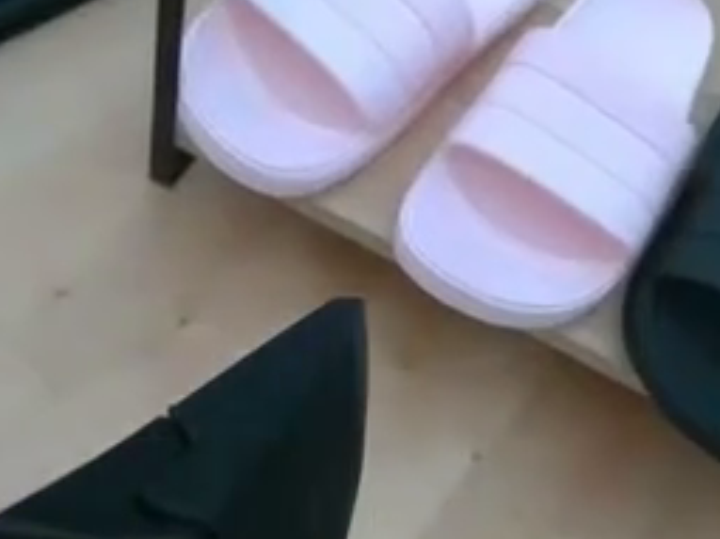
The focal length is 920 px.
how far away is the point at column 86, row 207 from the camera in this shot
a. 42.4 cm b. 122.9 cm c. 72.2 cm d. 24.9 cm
a
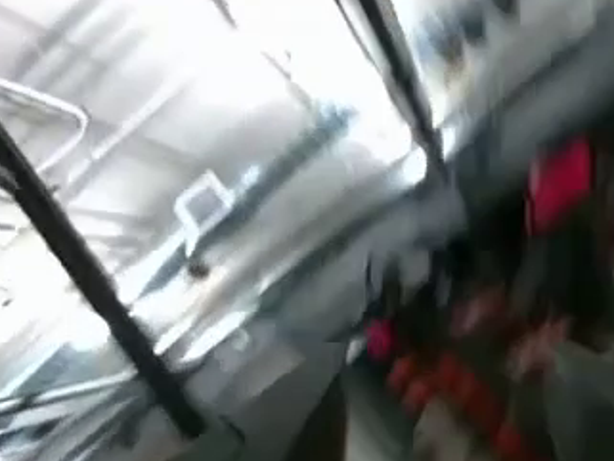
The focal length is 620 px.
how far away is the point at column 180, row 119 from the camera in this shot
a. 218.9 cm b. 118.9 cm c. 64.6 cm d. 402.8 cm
d
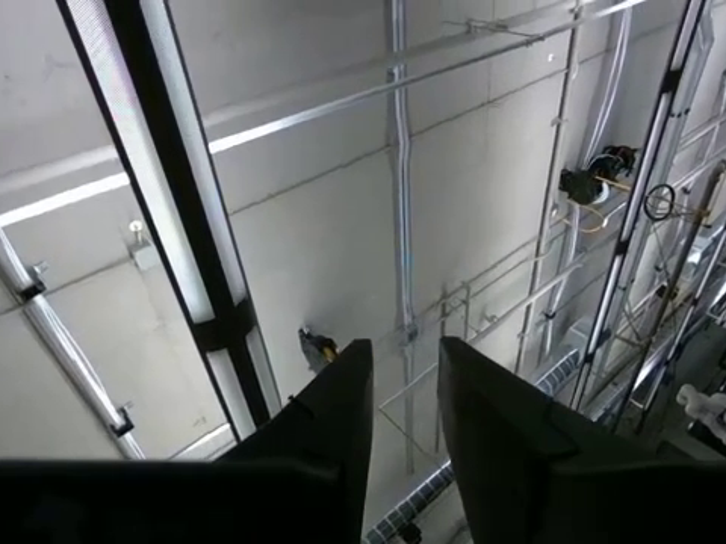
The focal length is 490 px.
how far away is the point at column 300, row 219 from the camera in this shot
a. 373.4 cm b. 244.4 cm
b
